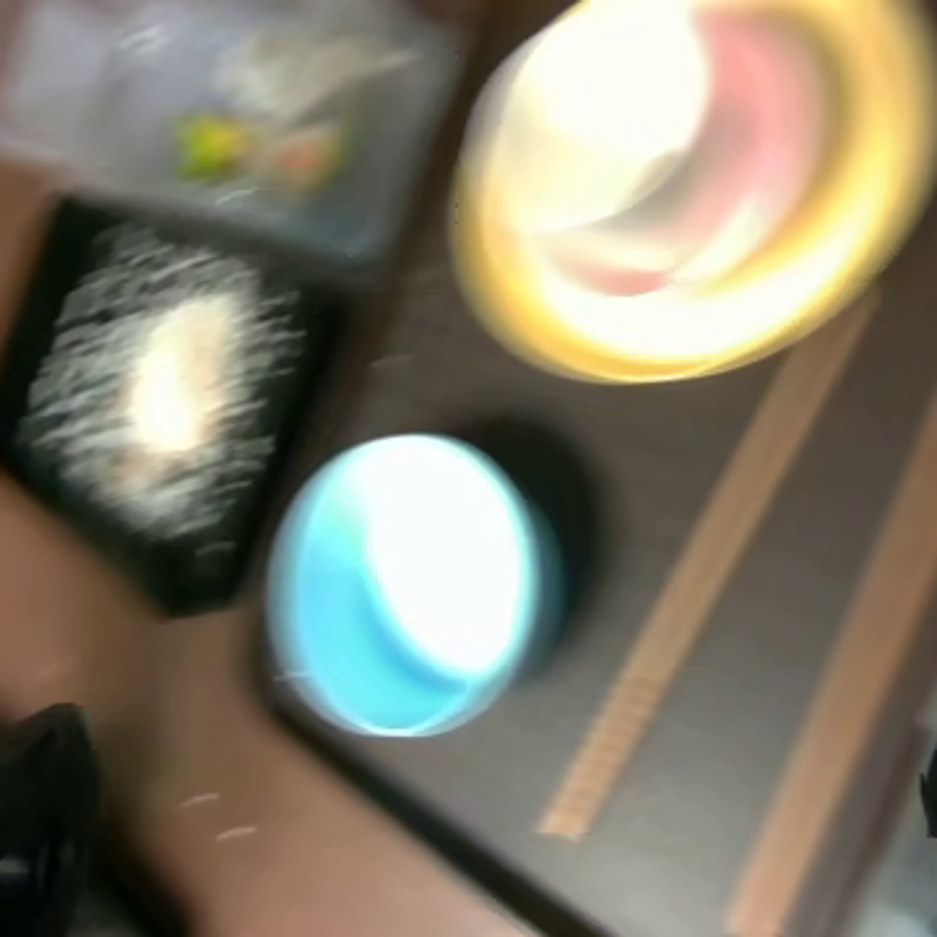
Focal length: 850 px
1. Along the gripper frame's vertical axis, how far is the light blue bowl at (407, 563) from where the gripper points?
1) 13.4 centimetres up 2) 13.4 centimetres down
2) 13.4 centimetres down
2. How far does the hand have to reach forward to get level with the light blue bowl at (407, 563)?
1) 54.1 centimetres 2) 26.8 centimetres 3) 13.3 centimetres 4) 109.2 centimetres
2) 26.8 centimetres
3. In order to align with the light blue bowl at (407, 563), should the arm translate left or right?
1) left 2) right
1) left
